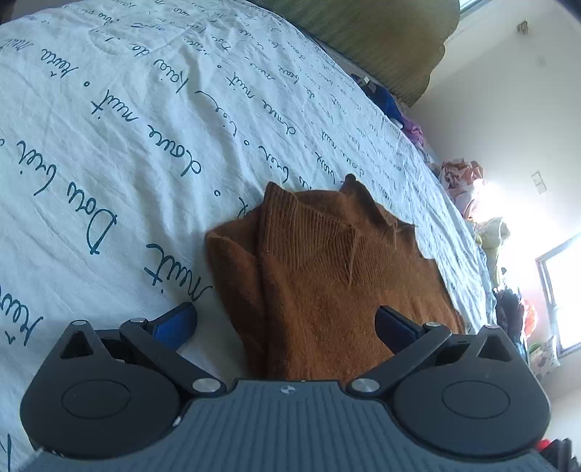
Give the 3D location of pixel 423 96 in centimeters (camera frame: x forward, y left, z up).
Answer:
(191.2, -120.2, 129.2)

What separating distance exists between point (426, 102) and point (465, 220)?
1682mm

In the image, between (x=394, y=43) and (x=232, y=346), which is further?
(x=394, y=43)

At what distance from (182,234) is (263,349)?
77 mm

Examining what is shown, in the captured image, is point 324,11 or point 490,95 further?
point 490,95

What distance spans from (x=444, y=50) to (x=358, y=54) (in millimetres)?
801

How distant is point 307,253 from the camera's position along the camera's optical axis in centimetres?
19.8

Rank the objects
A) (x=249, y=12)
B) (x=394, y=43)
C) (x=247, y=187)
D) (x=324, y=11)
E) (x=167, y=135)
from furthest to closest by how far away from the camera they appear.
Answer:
(x=394, y=43), (x=324, y=11), (x=249, y=12), (x=247, y=187), (x=167, y=135)

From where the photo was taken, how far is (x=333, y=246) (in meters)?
0.23

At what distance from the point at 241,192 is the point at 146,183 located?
0.07 metres

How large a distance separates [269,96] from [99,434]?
308 mm

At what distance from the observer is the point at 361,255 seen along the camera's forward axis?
25.1 cm

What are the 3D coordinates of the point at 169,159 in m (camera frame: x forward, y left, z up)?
(0.154, 0.075, 0.053)

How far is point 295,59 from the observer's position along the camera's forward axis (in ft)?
1.25

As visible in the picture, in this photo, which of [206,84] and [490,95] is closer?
[206,84]

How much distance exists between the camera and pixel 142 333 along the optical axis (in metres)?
0.08

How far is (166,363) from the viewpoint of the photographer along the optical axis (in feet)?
0.22

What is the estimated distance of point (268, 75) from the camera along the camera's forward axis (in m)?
0.29

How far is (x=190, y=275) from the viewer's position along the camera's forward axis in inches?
5.53

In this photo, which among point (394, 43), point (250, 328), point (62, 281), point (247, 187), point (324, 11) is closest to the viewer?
point (62, 281)

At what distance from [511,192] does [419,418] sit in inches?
95.28

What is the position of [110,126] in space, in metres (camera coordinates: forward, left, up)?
(0.129, 0.108, 0.071)

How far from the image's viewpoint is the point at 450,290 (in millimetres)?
455
